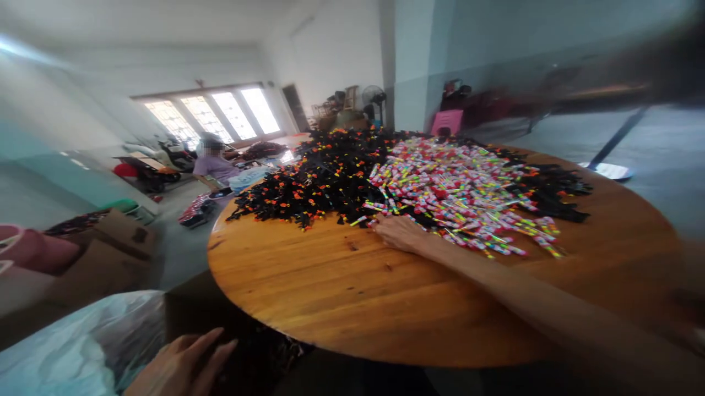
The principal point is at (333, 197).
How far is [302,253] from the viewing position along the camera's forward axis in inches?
16.56

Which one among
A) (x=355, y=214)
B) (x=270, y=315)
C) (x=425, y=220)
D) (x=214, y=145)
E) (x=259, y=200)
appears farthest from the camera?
(x=214, y=145)

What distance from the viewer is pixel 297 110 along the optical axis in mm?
7295

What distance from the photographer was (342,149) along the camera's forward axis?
51.8 centimetres

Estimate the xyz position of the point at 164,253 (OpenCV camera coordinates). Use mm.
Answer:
(-1590, 698, 1614)

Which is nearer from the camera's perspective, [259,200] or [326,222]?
[326,222]

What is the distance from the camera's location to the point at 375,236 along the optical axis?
42.5 centimetres

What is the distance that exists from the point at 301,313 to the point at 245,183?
1.70 m

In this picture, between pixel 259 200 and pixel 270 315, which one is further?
pixel 259 200

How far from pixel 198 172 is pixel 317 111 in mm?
5669

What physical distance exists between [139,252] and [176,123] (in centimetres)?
612.0

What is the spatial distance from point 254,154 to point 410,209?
9.335 ft

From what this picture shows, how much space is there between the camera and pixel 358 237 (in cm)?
42.9

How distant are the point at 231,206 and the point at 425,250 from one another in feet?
2.41

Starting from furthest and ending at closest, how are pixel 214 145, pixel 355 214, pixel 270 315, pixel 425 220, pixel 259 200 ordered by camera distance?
pixel 214 145 → pixel 259 200 → pixel 355 214 → pixel 425 220 → pixel 270 315

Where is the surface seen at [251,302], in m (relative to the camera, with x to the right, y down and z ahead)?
(-0.161, 0.270, 0.335)

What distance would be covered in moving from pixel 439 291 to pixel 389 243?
123 millimetres

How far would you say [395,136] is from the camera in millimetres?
589

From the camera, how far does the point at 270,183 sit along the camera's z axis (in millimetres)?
698

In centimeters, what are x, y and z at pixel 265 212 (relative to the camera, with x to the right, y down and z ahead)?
(-22.6, 6.7, 57.4)

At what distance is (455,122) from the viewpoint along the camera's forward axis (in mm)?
2532

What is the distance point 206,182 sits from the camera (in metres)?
2.22
